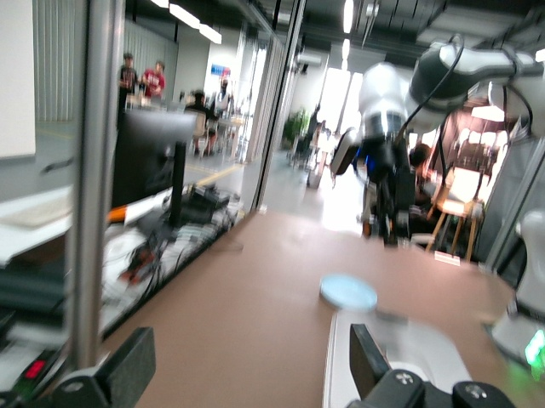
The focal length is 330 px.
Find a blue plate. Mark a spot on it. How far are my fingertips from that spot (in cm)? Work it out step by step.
Where the fingertips would meet: pixel (254, 332), depth ≈ 16.4 cm
Blue plate: pixel (347, 292), depth ≈ 100.5 cm
Ahead = object depth − fingertip depth = 100.5 − 16.4 = 84.1 cm
Right of the fingertips ≈ 22.9 cm
Down from the fingertips ≈ 19.8 cm
Straight-line distance = √(ahead² + right² + down²) = √(84.1² + 22.9² + 19.8²) = 89.4 cm
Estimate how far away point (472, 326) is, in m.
1.002
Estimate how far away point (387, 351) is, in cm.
55.6
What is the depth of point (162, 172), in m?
1.173
